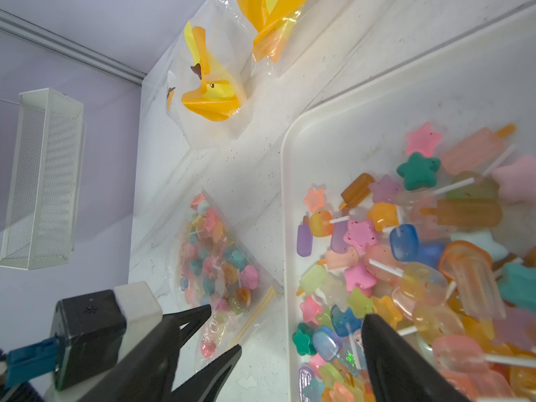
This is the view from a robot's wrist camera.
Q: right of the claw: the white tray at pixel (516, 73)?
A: yes
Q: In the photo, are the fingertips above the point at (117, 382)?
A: yes
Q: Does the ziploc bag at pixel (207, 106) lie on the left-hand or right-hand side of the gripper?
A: left
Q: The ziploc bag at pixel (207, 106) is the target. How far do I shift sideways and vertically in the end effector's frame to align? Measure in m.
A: left: 0.079 / up: 0.055
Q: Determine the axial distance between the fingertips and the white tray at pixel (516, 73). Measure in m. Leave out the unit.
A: 0.079
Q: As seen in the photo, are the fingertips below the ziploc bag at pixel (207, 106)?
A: yes
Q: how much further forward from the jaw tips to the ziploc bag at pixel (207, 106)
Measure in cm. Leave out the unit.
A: 24.6
